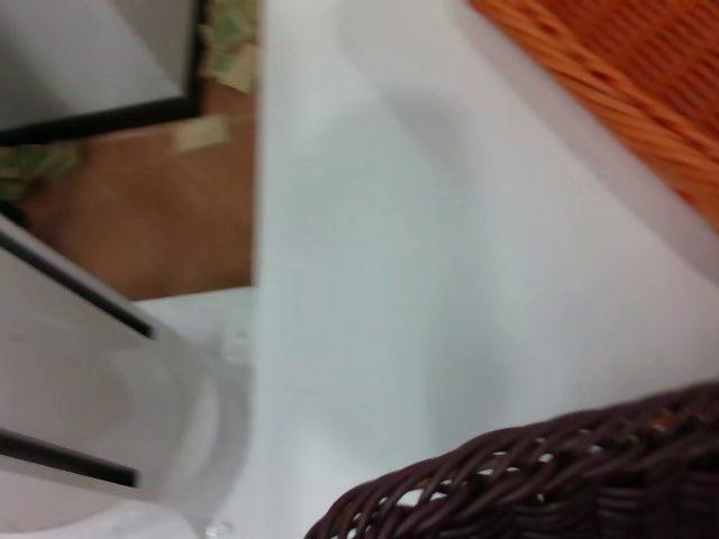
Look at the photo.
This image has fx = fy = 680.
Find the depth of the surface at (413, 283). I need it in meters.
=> 0.306
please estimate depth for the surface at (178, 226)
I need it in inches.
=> 39.9
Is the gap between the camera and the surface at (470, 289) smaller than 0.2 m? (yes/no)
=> no
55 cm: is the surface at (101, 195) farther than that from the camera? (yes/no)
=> yes
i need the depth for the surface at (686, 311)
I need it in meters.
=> 0.269
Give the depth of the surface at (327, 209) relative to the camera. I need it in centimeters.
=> 33.5
